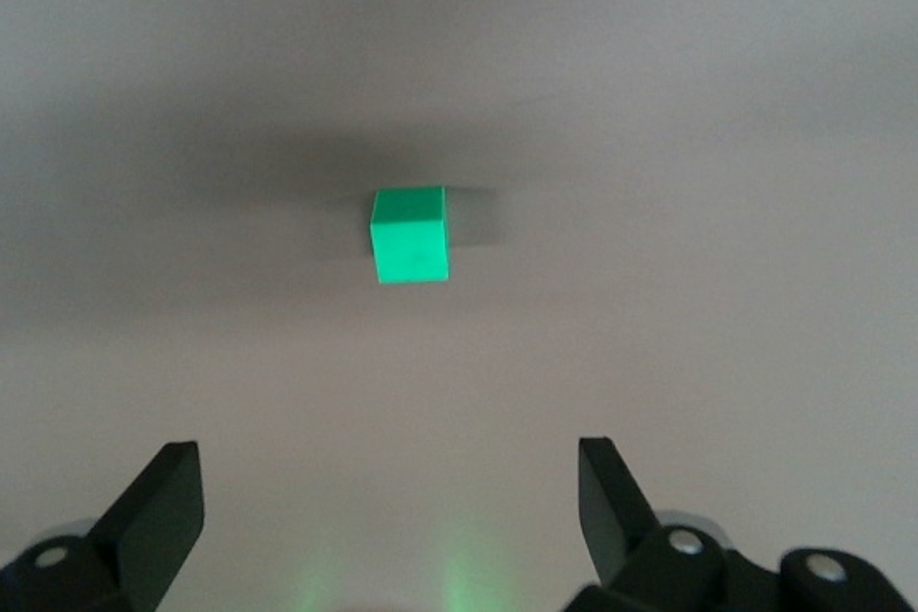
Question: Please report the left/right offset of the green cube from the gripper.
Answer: 0.1 centimeters to the right

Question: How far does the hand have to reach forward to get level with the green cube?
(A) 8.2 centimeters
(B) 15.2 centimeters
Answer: B

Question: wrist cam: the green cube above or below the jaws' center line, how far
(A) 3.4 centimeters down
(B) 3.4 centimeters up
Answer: B

